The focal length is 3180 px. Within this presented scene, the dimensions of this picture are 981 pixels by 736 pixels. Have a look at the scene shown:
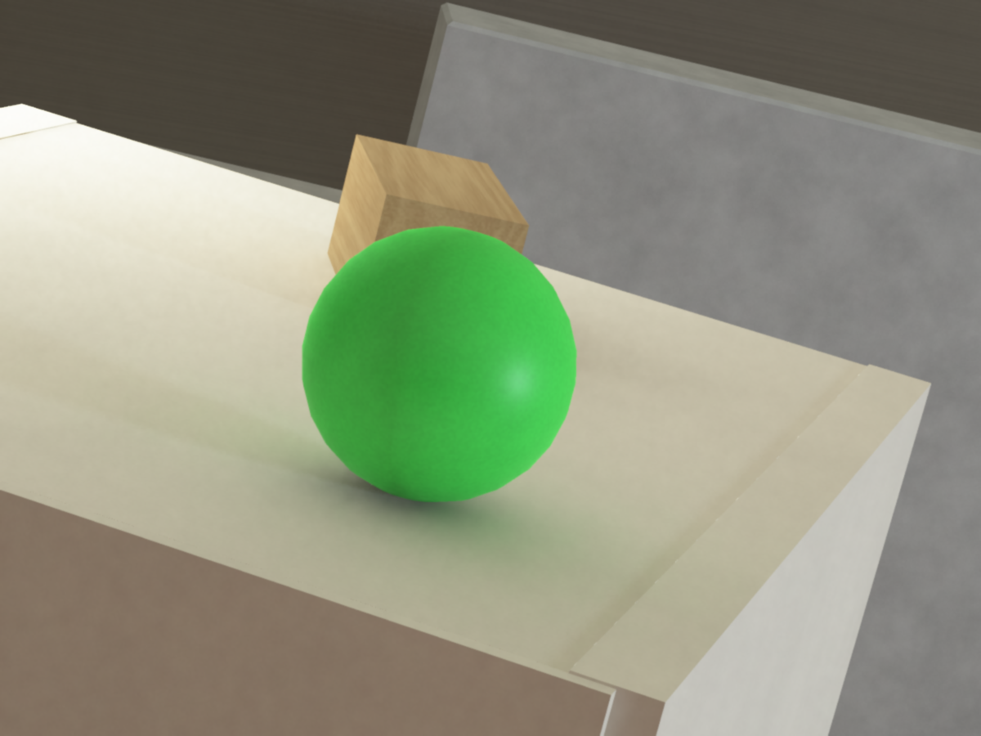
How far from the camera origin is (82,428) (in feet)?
1.81

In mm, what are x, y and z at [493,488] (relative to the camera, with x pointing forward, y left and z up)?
(553, -1, -21)

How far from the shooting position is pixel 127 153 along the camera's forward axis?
797 mm

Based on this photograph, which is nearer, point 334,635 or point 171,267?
point 334,635

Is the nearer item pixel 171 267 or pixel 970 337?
pixel 171 267

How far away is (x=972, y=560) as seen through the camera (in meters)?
2.75

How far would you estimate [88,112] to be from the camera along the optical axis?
341.5cm

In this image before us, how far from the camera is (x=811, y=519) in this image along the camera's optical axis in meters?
0.61

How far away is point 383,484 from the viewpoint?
550 mm

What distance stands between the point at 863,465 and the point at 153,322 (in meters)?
0.15

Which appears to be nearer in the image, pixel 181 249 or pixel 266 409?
pixel 266 409

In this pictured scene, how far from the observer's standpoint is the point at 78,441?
0.54 m

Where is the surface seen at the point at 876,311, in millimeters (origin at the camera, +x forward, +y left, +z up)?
(2686, -327, 47)

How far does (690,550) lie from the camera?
572mm

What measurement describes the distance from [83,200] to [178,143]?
2756mm

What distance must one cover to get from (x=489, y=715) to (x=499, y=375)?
2.74 inches
